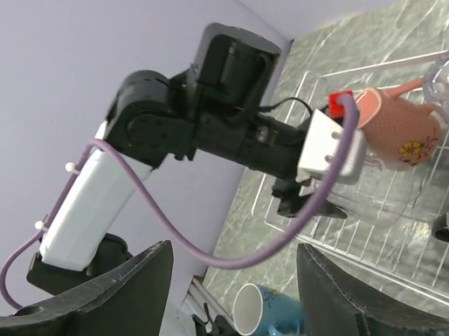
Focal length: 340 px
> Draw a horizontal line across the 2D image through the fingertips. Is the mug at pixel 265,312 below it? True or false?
true
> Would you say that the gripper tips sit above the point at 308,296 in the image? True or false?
true
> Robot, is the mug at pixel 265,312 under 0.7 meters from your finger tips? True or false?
true
